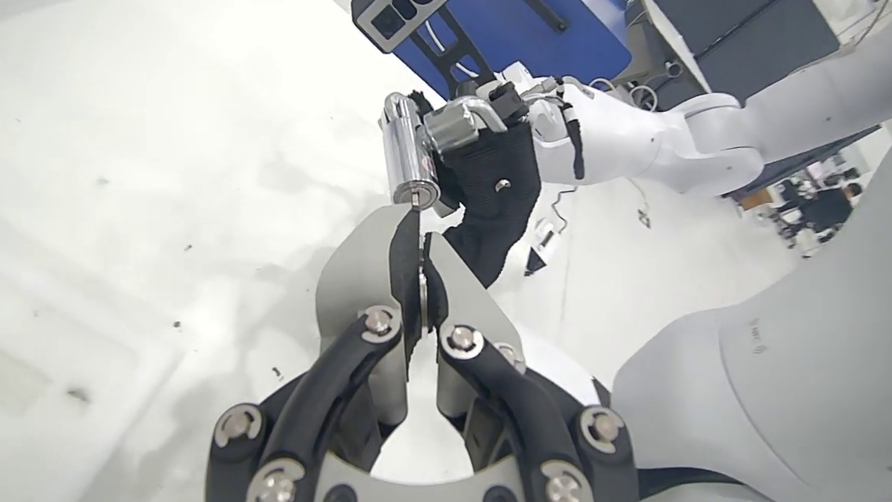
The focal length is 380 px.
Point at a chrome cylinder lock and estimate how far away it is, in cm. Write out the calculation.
Position in the image: (409, 153)
Opposite edges: (385, 157), (425, 147)
Size in the image = √((425 - 385)² + (157 - 147)²) = 41 px
Actual size ≈ 1.7 cm
Distance from the camera = focal length · actual size / size in the image = 380 · 1.7 / 41 = 15.8 cm
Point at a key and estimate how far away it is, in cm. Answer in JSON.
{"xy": [423, 292], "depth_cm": 11.9}
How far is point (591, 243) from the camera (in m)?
2.021
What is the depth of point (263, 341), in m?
0.301
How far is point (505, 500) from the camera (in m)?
0.060
